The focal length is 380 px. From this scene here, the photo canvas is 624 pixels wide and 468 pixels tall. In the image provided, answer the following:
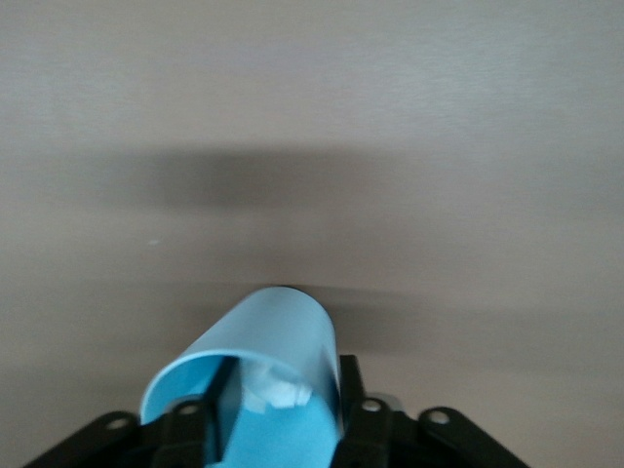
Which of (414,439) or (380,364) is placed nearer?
(414,439)

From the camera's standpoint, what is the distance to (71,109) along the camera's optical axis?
0.200 meters

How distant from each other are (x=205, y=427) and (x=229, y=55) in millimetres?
163

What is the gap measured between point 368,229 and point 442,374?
9.8cm

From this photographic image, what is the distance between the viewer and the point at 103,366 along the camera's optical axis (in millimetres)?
244

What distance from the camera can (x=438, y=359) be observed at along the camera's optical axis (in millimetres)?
217

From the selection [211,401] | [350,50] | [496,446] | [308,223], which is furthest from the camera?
[308,223]

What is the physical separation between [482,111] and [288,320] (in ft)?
0.441

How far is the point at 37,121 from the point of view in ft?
0.669

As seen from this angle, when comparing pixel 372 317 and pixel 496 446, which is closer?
pixel 496 446

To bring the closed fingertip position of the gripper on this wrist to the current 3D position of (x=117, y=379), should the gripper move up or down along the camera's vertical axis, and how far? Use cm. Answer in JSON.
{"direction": "down", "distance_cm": 3.5}

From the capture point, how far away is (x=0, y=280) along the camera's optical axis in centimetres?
23.5

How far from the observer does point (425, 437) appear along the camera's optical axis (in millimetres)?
105

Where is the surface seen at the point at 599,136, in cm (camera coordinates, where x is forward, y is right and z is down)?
(17.7, 13.5, -4.7)

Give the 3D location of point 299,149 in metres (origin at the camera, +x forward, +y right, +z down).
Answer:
(0.193, -0.007, -0.044)

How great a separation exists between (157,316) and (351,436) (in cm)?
17.0

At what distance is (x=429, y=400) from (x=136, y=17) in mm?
262

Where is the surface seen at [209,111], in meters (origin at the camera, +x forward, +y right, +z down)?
(0.193, -0.054, -0.064)

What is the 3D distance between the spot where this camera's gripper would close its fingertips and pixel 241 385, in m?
0.025

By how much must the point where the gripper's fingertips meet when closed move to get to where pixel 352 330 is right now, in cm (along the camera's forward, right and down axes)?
(5.4, 3.3, -0.5)

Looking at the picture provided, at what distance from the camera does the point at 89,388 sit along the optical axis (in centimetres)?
25.1

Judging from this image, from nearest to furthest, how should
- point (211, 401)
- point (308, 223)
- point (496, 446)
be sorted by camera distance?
point (496, 446), point (211, 401), point (308, 223)

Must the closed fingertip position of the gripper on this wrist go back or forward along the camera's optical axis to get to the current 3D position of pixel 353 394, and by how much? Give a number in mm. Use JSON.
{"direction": "back", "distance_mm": 37}

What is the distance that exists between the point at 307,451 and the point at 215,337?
71 millimetres

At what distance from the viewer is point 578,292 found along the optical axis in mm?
198

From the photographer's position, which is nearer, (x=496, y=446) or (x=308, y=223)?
(x=496, y=446)

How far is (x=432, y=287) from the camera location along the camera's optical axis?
20.6 cm
